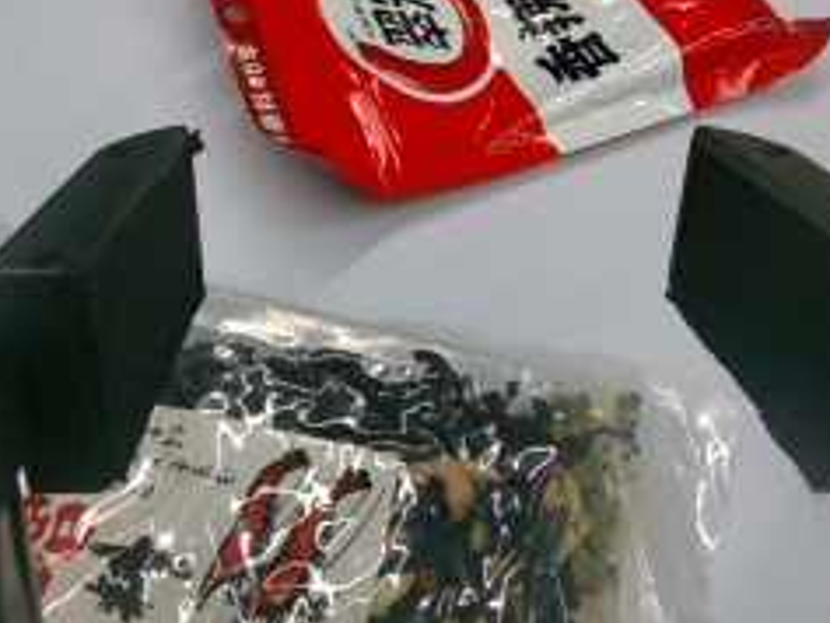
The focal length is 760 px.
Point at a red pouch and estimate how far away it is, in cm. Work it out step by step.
Pixel: (478, 22)
Opposite edges: (220, 29), (781, 19)
Size in the image = √((781 − 220)² + (29 − 19)²) = 561 px
Actual size ≈ 20.5 cm
Distance from the camera = focal length × actual size / size in the image = 760 × 20.5 / 561 = 27.8 cm
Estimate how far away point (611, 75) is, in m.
0.272
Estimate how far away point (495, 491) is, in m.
0.184
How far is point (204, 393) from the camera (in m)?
0.194
